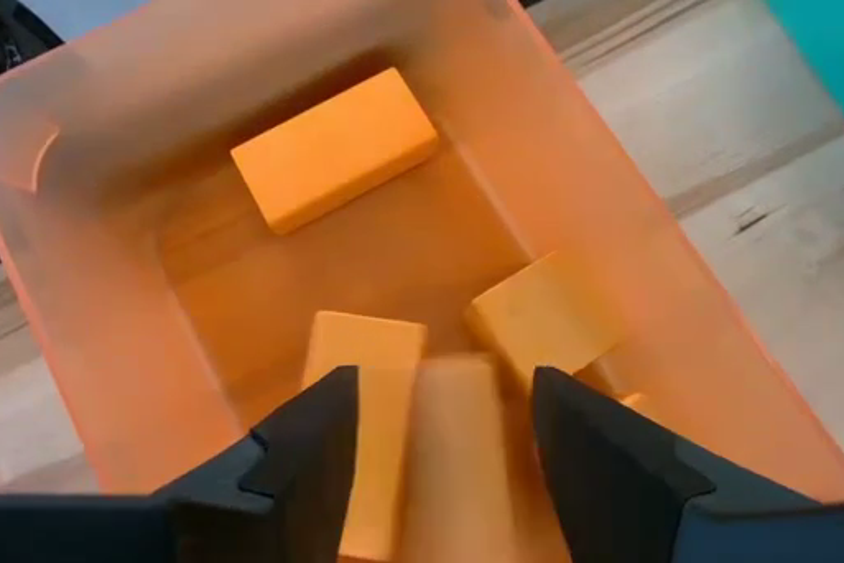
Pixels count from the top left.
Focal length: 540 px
Input: What is the distance that the fingertips are from the blurred orange block at (454, 478)? Tell me briefly.
Output: Around 30 millimetres to the blurred orange block at (454, 478).
